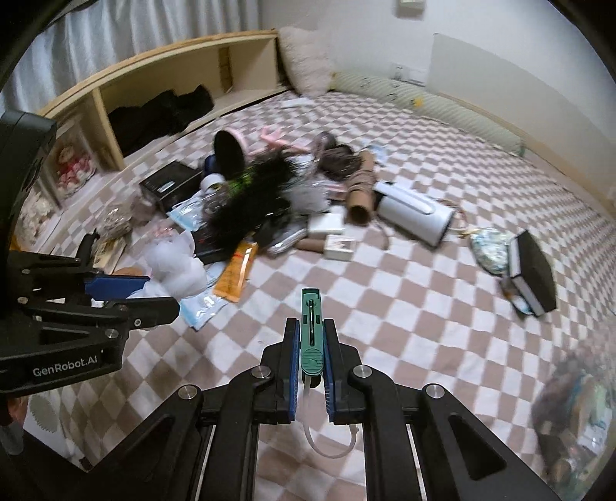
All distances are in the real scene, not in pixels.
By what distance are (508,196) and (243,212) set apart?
63.7 cm

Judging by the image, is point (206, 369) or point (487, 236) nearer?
point (206, 369)

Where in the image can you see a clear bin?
[578,420]

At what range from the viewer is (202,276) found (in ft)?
0.499

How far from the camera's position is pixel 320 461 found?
17.4cm

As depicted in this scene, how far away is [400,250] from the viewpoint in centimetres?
34.5

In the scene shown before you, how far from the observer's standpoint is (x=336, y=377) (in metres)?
0.076

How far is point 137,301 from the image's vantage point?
0.111 meters

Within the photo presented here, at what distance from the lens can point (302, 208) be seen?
1.139ft

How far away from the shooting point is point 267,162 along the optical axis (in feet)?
1.059

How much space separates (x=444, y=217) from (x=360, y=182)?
15.0 cm

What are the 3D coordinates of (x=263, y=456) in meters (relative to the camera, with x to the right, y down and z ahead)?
(-0.046, 0.187, 0.176)

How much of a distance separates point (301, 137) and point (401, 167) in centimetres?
26.6

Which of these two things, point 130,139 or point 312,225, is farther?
point 130,139

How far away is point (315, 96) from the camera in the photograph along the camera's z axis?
783 mm

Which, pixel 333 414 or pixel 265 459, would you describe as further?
pixel 265 459

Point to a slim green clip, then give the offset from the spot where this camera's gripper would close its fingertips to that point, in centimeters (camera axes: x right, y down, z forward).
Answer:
[310, 332], offset (-0.1, -0.7, -2.5)

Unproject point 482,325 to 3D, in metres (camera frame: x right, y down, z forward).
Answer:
(0.236, 0.082, 0.257)

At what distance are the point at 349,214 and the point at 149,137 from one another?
631mm
